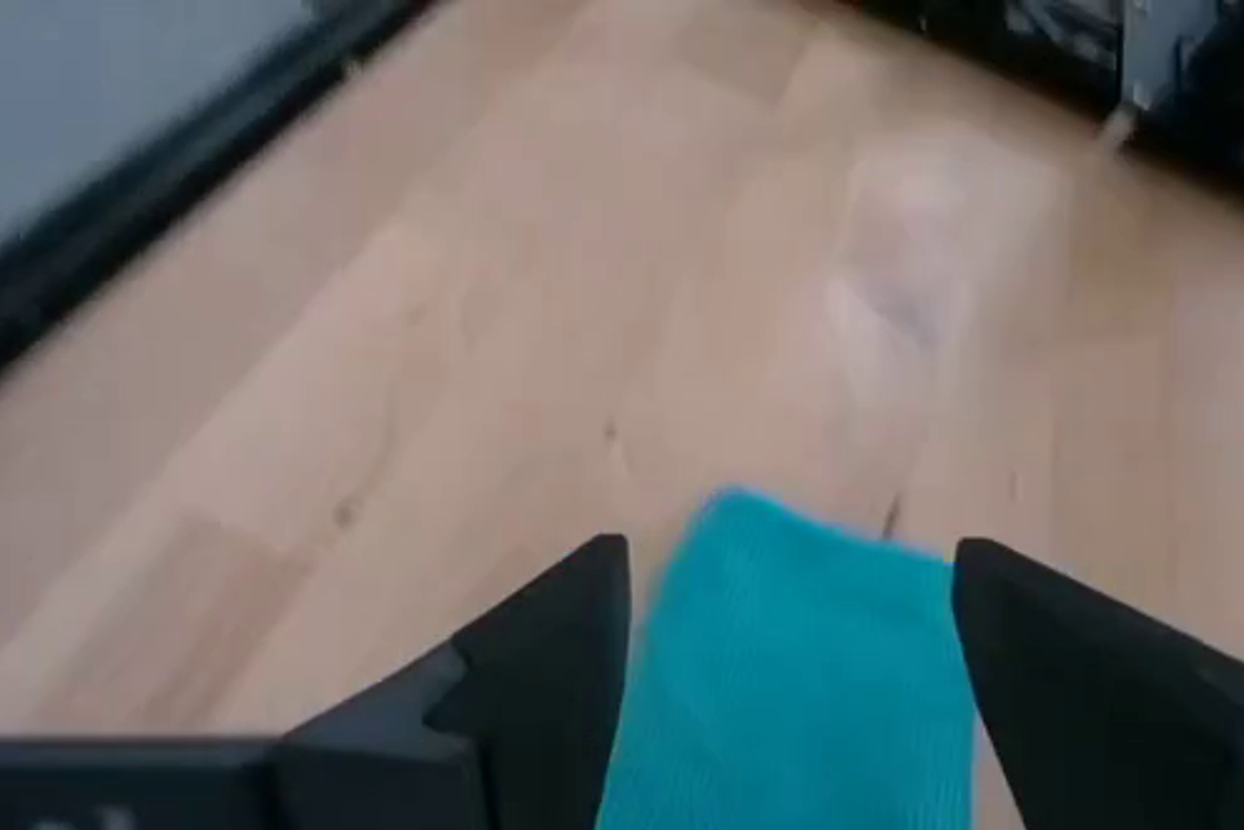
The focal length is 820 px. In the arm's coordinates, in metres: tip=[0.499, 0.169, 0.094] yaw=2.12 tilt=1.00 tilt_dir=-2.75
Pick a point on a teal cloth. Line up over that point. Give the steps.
Teal cloth: pixel (778, 678)
Where the gripper would land: (649, 773)
Gap right in the picture ~ 0.032 m
Gap up in the picture ~ 0.025 m
Picture right, in the arm's axes = (cos(yaw), sin(yaw)) = (cos(2.12), sin(2.12)) = (-0.522, 0.853)
Picture up, in the arm's axes = (-sin(yaw), cos(yaw)) = (-0.853, -0.522)
Move = gap right * picture right + gap up * picture up = 0.032 * (-0.522, 0.853) + 0.025 * (-0.853, -0.522) = (-0.038, 0.014) m
Goal = tip + move = (0.499, 0.169) + (-0.038, 0.014) = (0.461, 0.183) m
Length of the move = sqrt((-0.038)**2 + 0.014**2) = 0.040 m
Lined up to begin with (within 0.02 m)? 0.040 >= 0.02, so no
